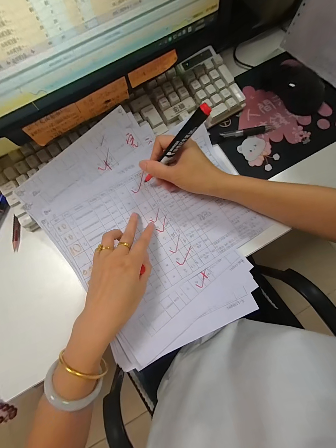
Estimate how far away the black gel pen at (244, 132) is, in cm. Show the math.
Edge pixels: (221, 137), (274, 127)
True size across the line of sight ≈ 9.5 cm
Size in pixels = √((274 − 221)² + (137 − 127)²) = 54 px
Focal length ≈ 190 px
Distance from the camera = focal length × true size ÷ size in pixels = 190 × 9.5 ÷ 54 = 33.4 cm
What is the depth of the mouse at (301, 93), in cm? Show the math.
Edge pixels: (298, 64), (298, 115)
True size across the line of sight ≈ 9.2 cm
Size in pixels = 115 − 64 = 51 px
Distance from the camera = focal length × true size ÷ size in pixels = 190 × 9.2 ÷ 51 = 34.3 cm
